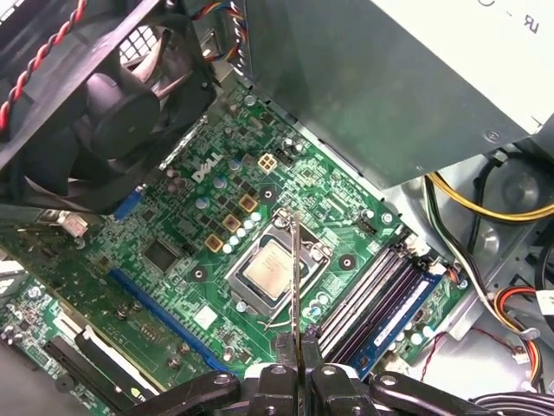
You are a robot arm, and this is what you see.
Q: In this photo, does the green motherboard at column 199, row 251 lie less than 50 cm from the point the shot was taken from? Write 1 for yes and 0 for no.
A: 1
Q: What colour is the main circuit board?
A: Green
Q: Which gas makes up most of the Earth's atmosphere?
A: Nitrogen
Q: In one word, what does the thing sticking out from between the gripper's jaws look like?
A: Rod
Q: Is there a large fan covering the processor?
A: No, the processor is uncovered.
